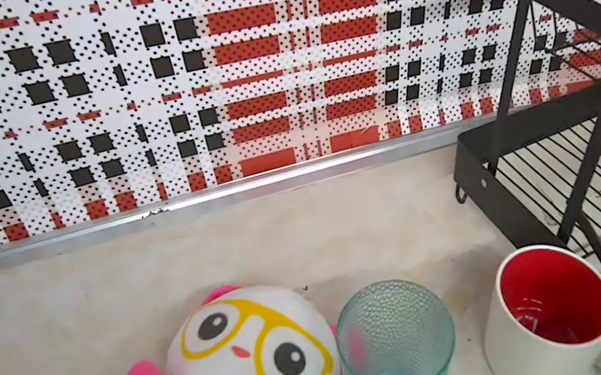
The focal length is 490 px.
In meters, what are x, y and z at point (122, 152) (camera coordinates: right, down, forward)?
(-0.187, -0.037, 0.572)

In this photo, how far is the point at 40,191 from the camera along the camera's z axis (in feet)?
1.88

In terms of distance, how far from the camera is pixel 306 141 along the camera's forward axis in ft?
2.07

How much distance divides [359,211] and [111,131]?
271mm

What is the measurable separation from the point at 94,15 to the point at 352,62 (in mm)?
267

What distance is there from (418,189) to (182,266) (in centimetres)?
25.9

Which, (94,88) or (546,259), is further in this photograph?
(94,88)

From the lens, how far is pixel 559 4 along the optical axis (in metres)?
0.32

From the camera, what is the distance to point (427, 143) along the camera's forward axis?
620 millimetres

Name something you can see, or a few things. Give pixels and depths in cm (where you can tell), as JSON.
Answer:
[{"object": "teal cup", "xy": [396, 360]}, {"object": "white red-lined mug", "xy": [552, 322], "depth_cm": 38.9}]

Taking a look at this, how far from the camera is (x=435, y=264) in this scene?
18.60 inches

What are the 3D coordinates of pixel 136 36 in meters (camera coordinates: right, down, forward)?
(-0.151, -0.137, 0.497)

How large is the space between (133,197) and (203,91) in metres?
0.15

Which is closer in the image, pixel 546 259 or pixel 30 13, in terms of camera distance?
pixel 546 259

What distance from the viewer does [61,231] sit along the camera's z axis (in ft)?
1.95

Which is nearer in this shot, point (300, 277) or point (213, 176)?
point (300, 277)

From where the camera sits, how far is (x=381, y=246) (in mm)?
497

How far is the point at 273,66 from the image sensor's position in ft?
1.82
